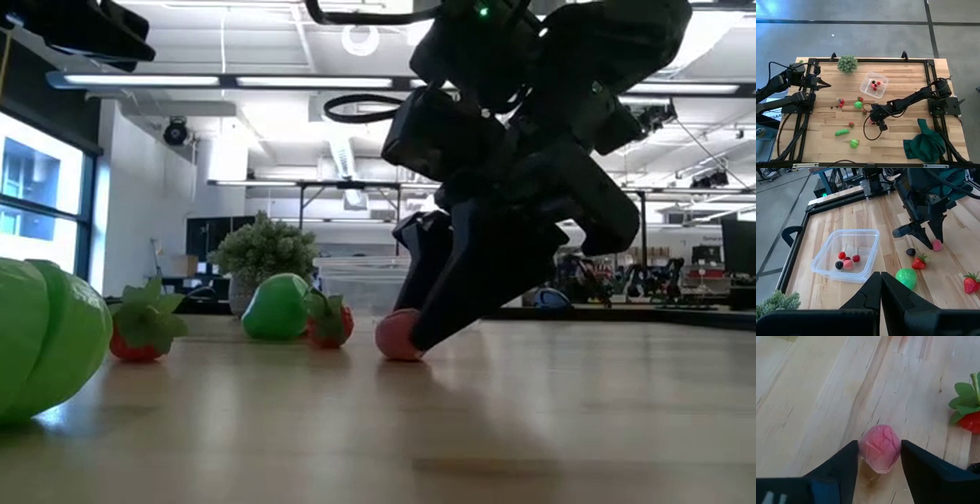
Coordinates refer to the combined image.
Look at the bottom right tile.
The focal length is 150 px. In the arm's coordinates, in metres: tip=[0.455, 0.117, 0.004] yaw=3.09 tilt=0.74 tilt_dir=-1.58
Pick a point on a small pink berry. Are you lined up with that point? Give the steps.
Small pink berry: at (879, 448)
Spot straight below the gripper: (881, 446)
Error right in the image ≈ -0.002 m
Error up in the image ≈ -0.003 m
Image right, in the arm's axes = (cos(yaw), sin(yaw)) = (cos(3.09), sin(3.09)) = (-0.999, 0.052)
Image up, in the arm's axes = (-sin(yaw), cos(yaw)) = (-0.052, -0.999)
Move = error right × image right + error up × image up = -0.002 × (-0.999, 0.052) + (-0.003) × (-0.052, -0.999) = (0.002, 0.003) m
New position = tip + move = (0.455, 0.117) + (0.002, 0.003) = (0.457, 0.120) m
Distance to move = √(0.002² + 0.003²) = 0.004 m
Lined up (within 0.02 m)? 0.004 < 0.02, so yes
